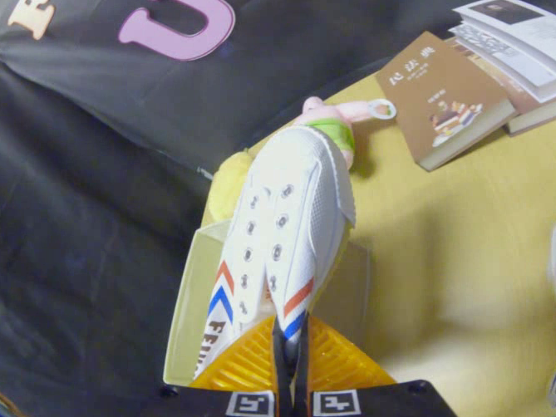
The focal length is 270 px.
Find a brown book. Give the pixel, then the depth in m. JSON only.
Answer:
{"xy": [444, 99], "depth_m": 0.305}

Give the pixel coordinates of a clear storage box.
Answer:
(191, 295)

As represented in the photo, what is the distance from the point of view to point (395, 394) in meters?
0.06

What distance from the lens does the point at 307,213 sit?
0.414ft

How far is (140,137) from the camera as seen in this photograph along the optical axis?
89.7cm

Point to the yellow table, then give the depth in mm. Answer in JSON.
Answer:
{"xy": [478, 252], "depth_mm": 251}

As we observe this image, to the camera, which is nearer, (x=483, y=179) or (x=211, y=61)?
(x=483, y=179)

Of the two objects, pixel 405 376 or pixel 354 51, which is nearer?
pixel 405 376

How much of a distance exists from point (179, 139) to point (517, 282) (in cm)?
102.5

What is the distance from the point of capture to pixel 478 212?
26.9 centimetres

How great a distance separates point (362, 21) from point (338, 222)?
0.71 m

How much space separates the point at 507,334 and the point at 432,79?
0.42 meters

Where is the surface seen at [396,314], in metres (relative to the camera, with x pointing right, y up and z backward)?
(0.150, -0.155, -0.300)

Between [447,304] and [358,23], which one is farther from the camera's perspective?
[358,23]

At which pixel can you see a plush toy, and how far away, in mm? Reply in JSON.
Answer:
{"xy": [336, 124], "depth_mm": 408}

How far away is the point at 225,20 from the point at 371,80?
0.43m

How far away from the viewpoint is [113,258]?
0.69 meters

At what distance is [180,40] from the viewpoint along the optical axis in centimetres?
60.5

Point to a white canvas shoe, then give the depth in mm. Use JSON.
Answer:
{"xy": [287, 228], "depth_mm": 131}

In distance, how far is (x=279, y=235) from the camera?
0.438ft

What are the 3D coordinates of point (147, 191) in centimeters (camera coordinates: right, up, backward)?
(-45.1, 6.9, -86.7)

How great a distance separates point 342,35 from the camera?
57.1cm
